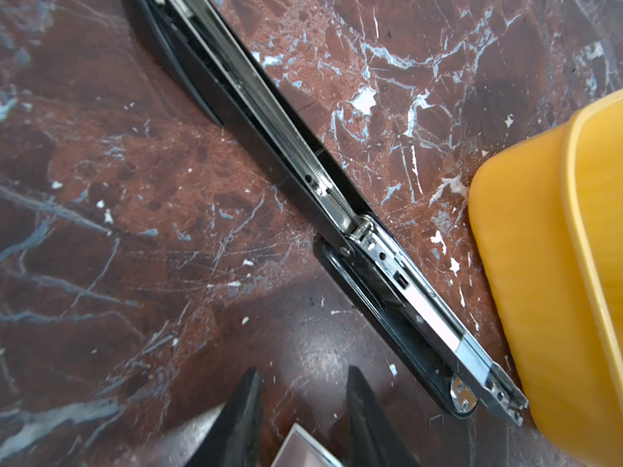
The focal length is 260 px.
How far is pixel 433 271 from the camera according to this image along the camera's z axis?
0.183 meters

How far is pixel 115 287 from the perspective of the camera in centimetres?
10.5

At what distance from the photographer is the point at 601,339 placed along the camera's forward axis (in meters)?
0.144

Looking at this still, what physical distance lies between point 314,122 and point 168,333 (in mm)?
125

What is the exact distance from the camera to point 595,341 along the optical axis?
0.148 m

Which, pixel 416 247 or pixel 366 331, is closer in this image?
pixel 366 331

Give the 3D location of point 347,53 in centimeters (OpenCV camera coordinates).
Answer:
(2.3, -10.6, 16.6)

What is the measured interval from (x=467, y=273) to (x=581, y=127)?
0.102 metres

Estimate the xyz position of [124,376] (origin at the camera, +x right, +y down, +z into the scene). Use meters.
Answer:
(-0.076, 0.054, 0.104)

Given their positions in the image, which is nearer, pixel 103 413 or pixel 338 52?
pixel 103 413

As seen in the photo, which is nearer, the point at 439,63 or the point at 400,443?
the point at 400,443

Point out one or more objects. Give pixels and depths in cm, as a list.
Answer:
- yellow bin (517, 263): 17.4 cm

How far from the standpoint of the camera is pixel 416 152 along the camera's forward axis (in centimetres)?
18.5

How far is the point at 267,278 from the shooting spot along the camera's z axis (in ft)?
0.436

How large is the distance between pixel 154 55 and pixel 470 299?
0.238 meters

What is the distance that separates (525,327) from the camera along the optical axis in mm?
184

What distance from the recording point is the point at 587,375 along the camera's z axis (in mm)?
159

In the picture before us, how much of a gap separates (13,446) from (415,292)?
17.1cm
